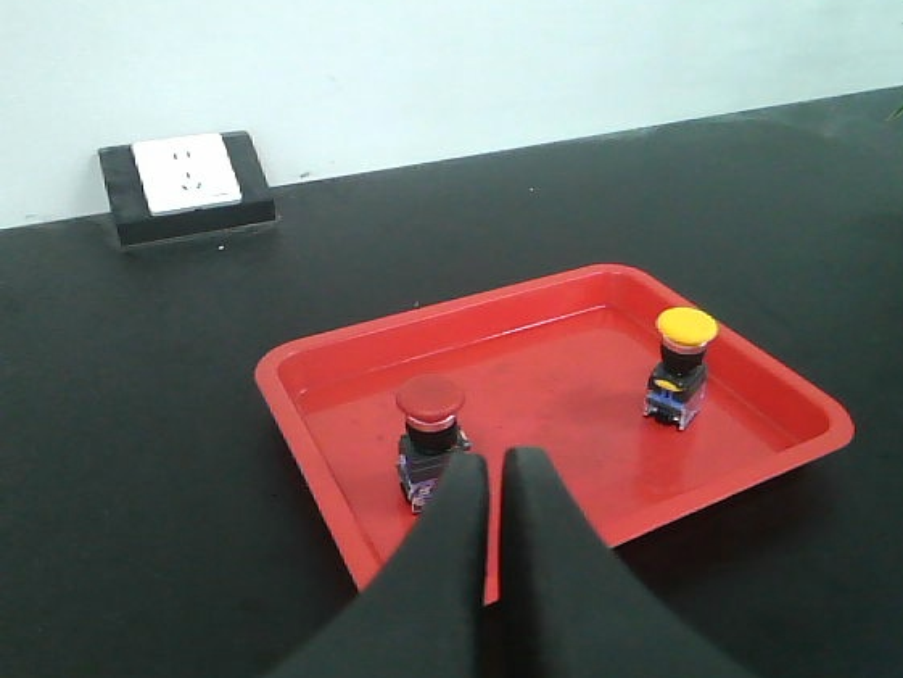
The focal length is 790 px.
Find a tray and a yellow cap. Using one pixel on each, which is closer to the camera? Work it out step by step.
Tray: pixel (552, 355), depth ≈ 61.6 cm
Yellow cap: pixel (688, 327), depth ≈ 51.4 cm
Compare the depths: 51.4 < 61.6
Closer to the camera: yellow cap
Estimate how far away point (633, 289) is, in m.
0.666
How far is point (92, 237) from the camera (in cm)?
76.9
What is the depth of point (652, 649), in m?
0.069
